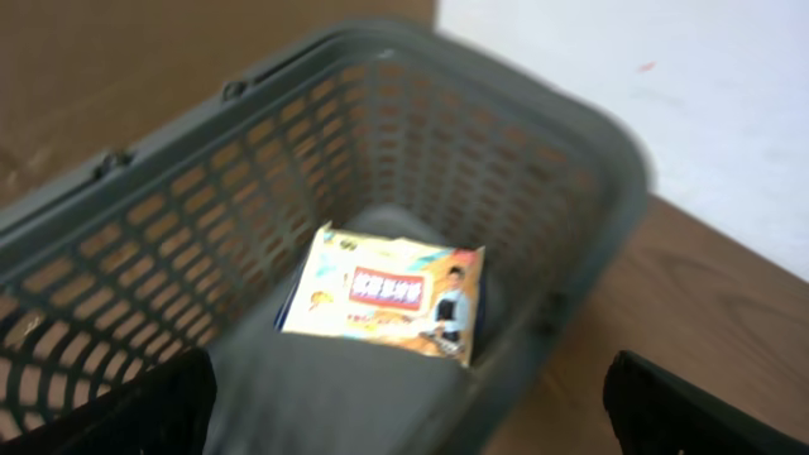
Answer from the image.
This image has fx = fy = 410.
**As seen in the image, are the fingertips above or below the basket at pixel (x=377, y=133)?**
The fingertips appear below the basket at pixel (x=377, y=133) in the image.

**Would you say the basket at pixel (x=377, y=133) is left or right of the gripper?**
left

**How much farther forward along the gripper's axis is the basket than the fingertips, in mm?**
Something like 388 mm.

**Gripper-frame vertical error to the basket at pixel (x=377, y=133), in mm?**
You'd move 35 mm down.

